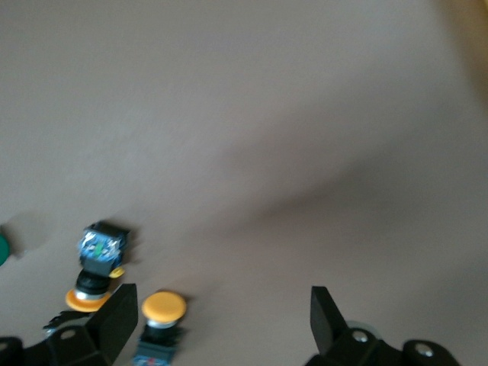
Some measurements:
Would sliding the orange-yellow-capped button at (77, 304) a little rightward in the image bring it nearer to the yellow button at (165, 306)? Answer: yes
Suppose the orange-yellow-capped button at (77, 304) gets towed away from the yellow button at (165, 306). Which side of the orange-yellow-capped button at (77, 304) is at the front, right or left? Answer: left
